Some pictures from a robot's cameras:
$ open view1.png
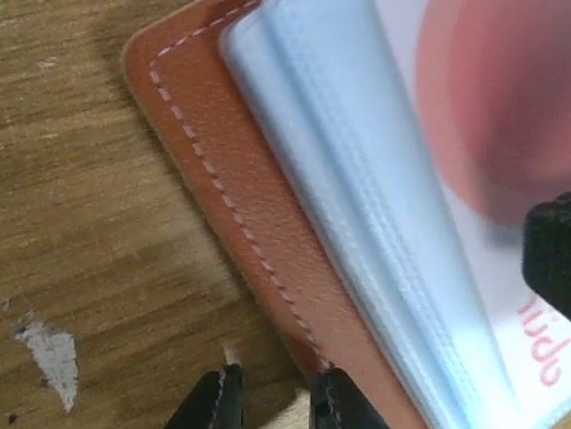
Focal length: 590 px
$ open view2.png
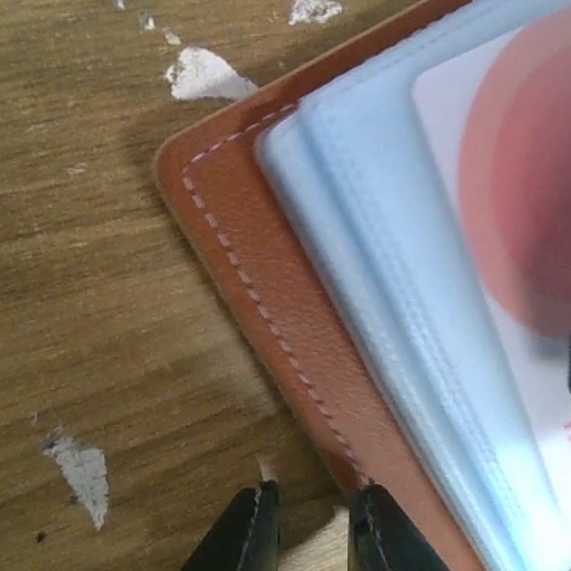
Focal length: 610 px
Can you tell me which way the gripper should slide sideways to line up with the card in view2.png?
right
